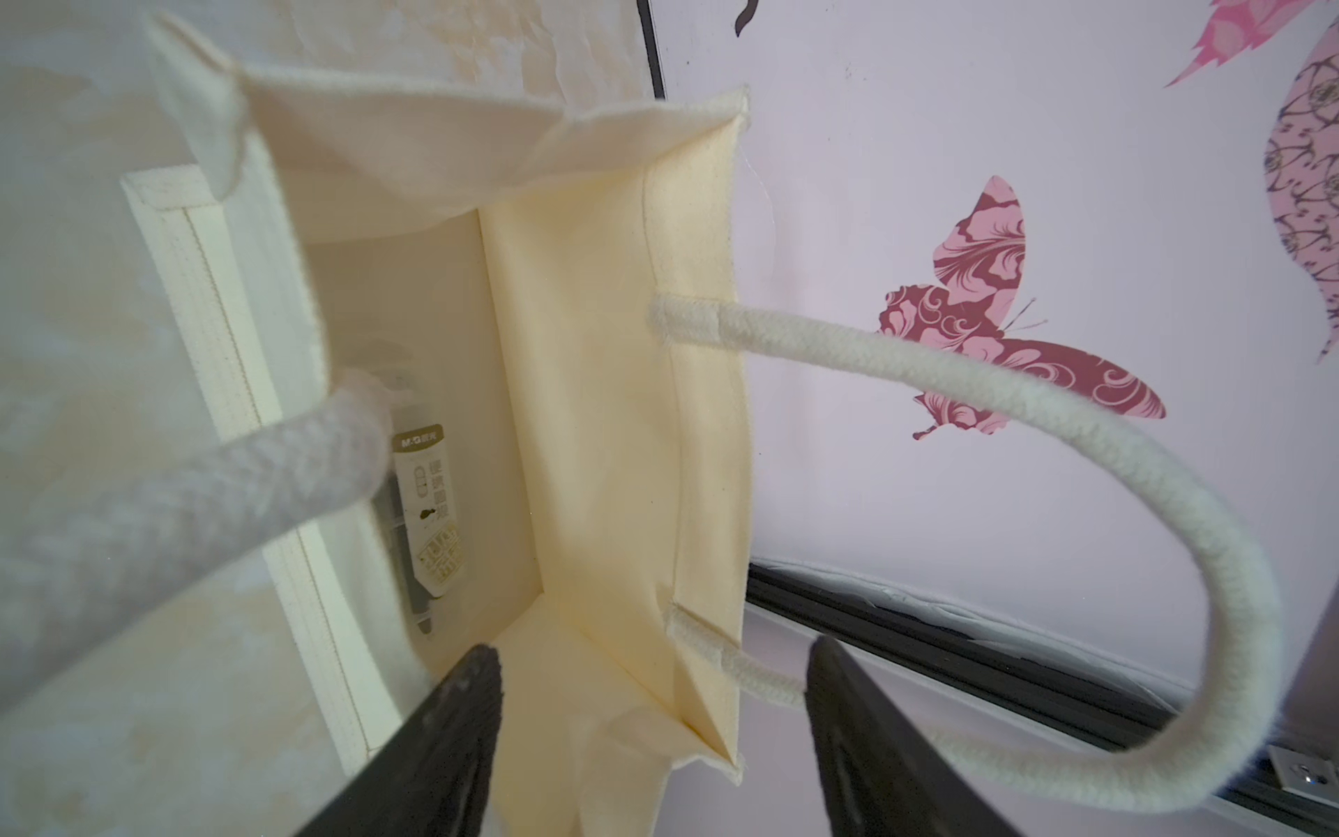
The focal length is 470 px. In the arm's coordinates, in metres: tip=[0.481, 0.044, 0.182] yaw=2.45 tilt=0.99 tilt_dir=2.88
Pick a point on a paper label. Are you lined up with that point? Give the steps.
Paper label: at (425, 545)
Where the gripper would land if it went straight down: (327, 504)
Gap right in the image ~ 0.035 m
Gap up in the image ~ -0.025 m
Image right, in the arm's axes = (cos(yaw), sin(yaw)) = (cos(2.45), sin(2.45)) = (-0.770, 0.638)
Image up, in the arm's axes = (-sin(yaw), cos(yaw)) = (-0.638, -0.770)
Move = gap right * image right + gap up * image up = 0.035 * (-0.770, 0.638) + (-0.025) * (-0.638, -0.770) = (-0.011, 0.042) m
Target = tip + move = (0.481, 0.044) + (-0.011, 0.042) = (0.470, 0.086) m
Length of the move = sqrt((-0.011)**2 + 0.042**2) = 0.043 m
Lined up (within 0.02 m)? 0.043 >= 0.02, so no
